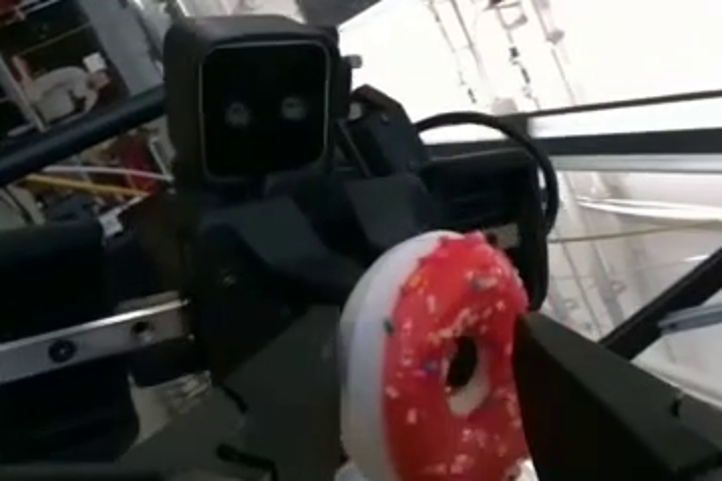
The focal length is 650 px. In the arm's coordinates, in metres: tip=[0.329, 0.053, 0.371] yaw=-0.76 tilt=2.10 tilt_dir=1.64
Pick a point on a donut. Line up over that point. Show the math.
Donut: pixel (443, 369)
Going straight down, the gripper lands at: (368, 390)
Offset right in the image ≈ 0.005 m
Offset up in the image ≈ 0.001 m
Image right, in the arm's axes = (cos(yaw), sin(yaw)) = (cos(-0.76), sin(-0.76)) = (0.725, -0.689)
Image up, in the arm's axes = (-sin(yaw), cos(yaw)) = (0.689, 0.725)
Move = offset right * image right + offset up * image up = 0.005 * (0.725, -0.689) + 0.001 * (0.689, 0.725) = (0.004, -0.003) m
Goal = tip + move = (0.329, 0.053) + (0.004, -0.003) = (0.333, 0.050) m
Length of the move = sqrt(0.004^2 + (-0.003)^2) = 0.005 m
Lined up to begin with (within 0.02 m)? 0.005 < 0.02, so yes
